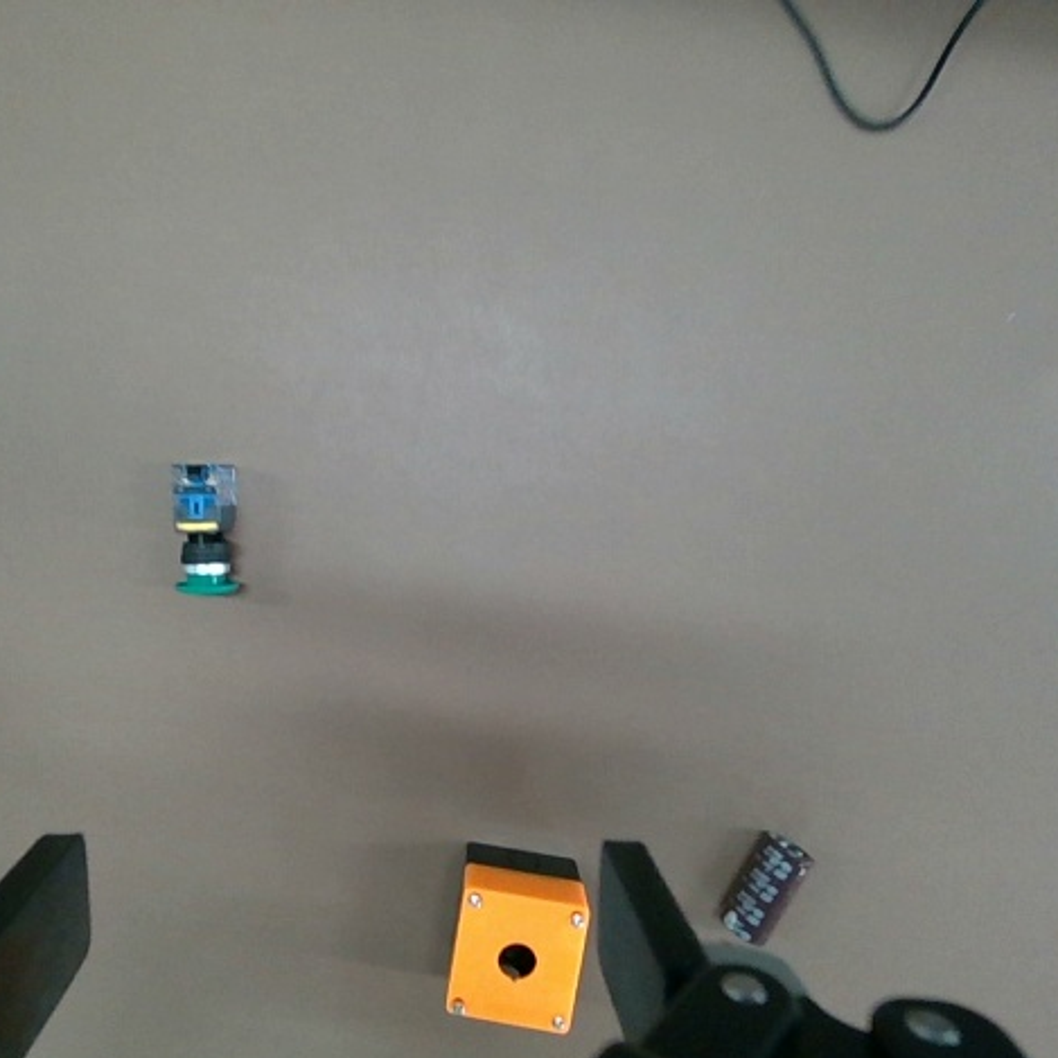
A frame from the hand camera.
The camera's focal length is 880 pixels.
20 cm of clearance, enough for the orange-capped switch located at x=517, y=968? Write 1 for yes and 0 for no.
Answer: 1
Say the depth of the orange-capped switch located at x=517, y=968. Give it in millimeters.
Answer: 515 mm
